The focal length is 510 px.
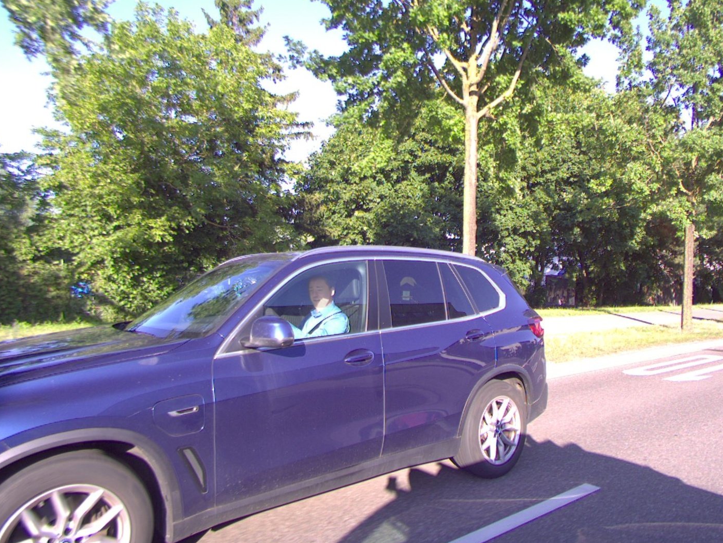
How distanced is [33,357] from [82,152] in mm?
15204

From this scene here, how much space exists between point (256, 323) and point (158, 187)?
1549cm

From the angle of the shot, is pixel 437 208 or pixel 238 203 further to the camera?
pixel 437 208

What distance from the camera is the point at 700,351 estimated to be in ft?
36.8

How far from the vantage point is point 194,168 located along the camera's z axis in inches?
697

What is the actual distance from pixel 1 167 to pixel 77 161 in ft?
14.4

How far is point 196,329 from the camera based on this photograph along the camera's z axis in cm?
313

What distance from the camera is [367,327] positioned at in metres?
3.67

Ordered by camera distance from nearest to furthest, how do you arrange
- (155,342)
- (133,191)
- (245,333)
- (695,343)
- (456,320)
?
(155,342) → (245,333) → (456,320) → (695,343) → (133,191)

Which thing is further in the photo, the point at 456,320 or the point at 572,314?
the point at 572,314

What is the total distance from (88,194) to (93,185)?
111cm

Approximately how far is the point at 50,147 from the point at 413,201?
13916 millimetres

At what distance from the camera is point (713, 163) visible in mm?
14876

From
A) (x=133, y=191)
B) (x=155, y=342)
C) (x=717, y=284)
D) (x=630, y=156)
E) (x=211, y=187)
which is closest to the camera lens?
(x=155, y=342)

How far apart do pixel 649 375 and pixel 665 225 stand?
28400 mm

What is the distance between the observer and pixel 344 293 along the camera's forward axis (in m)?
3.82

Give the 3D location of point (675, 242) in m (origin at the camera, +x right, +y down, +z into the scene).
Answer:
(23.37, -2.07, 37.68)

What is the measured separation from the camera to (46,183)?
16.0m

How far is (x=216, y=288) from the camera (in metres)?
4.36

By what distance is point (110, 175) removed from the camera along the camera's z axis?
1607 cm

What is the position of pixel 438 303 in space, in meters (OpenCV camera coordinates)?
(0.61, 0.25, 4.07)

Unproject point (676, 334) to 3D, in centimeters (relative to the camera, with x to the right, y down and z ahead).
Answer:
(808, 157, 1295)
